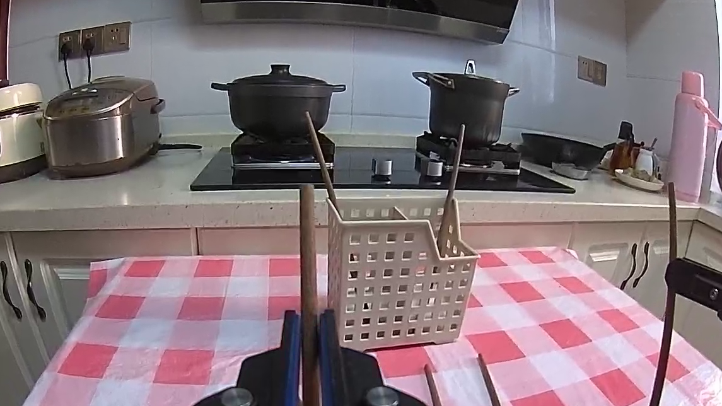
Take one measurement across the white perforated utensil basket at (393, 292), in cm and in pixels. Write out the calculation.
Actual span ≈ 15.9 cm
Edge pixels: (400, 199), (403, 345)
Span in pixels = √((403 - 400)² + (345 - 199)²) = 146 px
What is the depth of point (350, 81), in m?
1.109
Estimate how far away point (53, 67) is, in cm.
98.2
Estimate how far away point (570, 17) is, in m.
1.070
